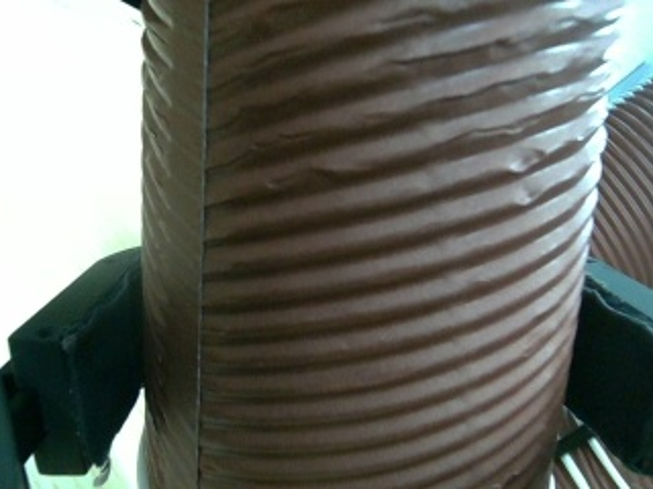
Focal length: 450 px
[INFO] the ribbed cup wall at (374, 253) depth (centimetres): 5
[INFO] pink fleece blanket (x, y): No pink fleece blanket visible.
